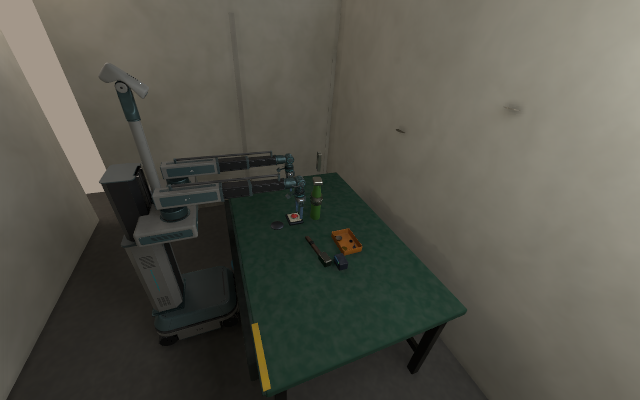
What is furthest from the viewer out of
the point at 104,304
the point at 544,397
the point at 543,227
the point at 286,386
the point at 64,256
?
the point at 64,256

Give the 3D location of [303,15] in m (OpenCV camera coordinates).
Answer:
(-0.169, -1.887, 2.567)

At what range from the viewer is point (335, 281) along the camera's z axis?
1.46 m

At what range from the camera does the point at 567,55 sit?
106.0cm

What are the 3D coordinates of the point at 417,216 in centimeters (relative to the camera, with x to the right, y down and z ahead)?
(79.7, 13.5, 205.1)

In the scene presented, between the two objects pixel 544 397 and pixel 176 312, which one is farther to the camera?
pixel 176 312

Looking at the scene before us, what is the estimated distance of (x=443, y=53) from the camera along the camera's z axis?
5.266ft

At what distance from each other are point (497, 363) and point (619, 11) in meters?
1.84

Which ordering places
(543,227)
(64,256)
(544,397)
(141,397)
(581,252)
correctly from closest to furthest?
(581,252)
(543,227)
(544,397)
(141,397)
(64,256)

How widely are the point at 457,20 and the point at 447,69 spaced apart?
10.14 inches

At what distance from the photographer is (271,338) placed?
1.16 meters

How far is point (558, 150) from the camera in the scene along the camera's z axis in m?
1.14

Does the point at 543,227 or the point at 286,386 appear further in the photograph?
the point at 543,227

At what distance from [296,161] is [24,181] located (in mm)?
2487

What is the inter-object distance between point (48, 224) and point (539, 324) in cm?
354.7

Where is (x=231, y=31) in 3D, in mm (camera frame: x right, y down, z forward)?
(-849, -1617, 2408)

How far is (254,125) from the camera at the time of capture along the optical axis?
2.96 meters

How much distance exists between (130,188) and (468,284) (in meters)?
2.11

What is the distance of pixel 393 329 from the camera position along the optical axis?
123.4 cm

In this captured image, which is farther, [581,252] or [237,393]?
[237,393]

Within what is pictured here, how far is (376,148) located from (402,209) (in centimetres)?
65.2

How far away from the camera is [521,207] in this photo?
1.31m

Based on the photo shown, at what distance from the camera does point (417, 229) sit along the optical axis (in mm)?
2074
